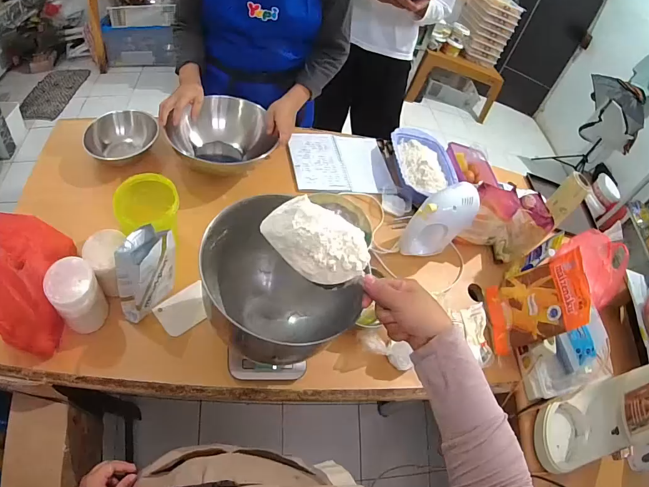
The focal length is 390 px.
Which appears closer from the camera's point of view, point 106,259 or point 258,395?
point 106,259

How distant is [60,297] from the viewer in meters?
0.496

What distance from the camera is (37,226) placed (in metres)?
0.501

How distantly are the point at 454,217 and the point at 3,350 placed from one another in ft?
3.109

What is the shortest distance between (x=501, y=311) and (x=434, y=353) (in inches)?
19.63

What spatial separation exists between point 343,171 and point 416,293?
590 mm

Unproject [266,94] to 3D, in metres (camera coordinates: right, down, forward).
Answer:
(-0.130, -0.377, 0.908)

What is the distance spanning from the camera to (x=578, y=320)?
0.671m

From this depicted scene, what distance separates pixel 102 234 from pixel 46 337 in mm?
214

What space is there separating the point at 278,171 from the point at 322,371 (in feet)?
1.622

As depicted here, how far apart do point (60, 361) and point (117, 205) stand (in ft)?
1.007

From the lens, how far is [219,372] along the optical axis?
611 mm

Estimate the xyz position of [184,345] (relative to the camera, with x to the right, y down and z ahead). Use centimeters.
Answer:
(-24.6, 17.8, 63.0)

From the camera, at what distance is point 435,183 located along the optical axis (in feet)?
3.221

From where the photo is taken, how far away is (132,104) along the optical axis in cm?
204.0

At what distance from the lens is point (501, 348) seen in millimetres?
792

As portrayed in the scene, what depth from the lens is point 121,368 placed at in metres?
0.572

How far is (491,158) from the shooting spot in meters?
2.787

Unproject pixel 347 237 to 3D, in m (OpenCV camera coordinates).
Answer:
(0.027, -0.007, 0.453)
